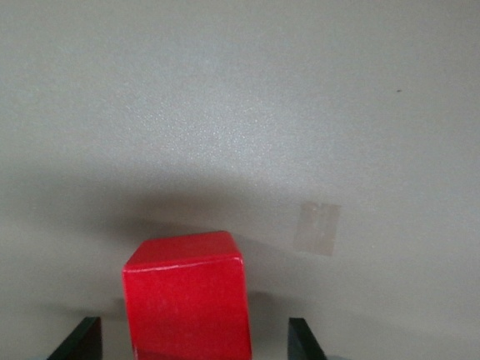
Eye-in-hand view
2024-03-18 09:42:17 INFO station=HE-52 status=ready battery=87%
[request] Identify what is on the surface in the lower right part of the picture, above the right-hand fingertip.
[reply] A faint beige rectangular patch
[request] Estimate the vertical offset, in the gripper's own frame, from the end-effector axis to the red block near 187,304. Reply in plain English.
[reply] In the wrist view, the vertical jog that puts the tool tip in line with the red block near 187,304 is 2.5 cm up.
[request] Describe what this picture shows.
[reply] A glossy red block sits between the dark fingertips of a gripper on a plain pale grey surface, with a faint beige rectangular patch to its right.
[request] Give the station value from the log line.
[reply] HE-52
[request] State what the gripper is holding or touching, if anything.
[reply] Nothing visibly; a red block is between its open fingers
